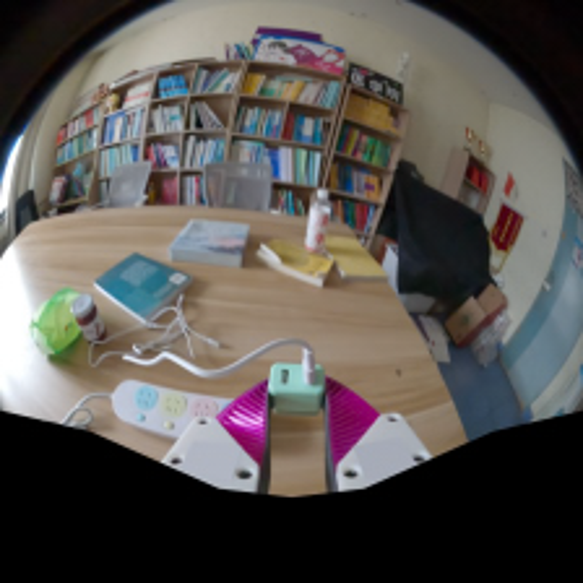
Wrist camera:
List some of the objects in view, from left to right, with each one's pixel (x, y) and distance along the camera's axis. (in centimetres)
gray chair: [128, 180]; 136.7 cm
teal book: [139, 284]; 43.5 cm
white power strip: [165, 412]; 24.1 cm
gray chair: [243, 186]; 133.7 cm
yellow book: [284, 256]; 64.1 cm
clear plastic bottle: [316, 235]; 67.0 cm
yellow book: [352, 258]; 72.9 cm
wooden bookshelf: [360, 108]; 140.8 cm
wooden bookshelf: [456, 180]; 177.4 cm
cardboard box: [464, 324]; 150.6 cm

